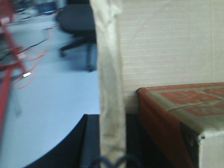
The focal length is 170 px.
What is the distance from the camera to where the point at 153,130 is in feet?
0.64

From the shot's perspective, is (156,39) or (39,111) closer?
(156,39)

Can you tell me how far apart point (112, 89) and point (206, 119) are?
99 millimetres

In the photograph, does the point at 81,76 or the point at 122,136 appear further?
the point at 81,76

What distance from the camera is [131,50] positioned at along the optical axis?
235 mm

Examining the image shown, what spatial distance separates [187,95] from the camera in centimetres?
18.6

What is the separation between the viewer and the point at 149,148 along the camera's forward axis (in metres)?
0.07

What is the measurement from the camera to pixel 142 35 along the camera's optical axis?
23.4 cm

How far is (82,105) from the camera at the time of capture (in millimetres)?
1223

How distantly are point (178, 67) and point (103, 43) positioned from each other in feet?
0.66

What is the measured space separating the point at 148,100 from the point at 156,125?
27mm

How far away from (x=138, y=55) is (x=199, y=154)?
0.471ft

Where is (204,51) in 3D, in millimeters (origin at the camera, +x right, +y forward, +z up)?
(135, 245, 36)

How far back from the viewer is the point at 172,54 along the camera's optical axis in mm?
242

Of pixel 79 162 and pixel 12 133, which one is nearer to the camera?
pixel 79 162

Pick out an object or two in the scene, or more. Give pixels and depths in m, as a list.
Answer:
- smaller orange-printed box (175, 115): 0.148 m

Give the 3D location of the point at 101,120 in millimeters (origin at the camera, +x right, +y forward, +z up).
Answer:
(-3, 72, -18)

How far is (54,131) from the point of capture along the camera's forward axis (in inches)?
43.67
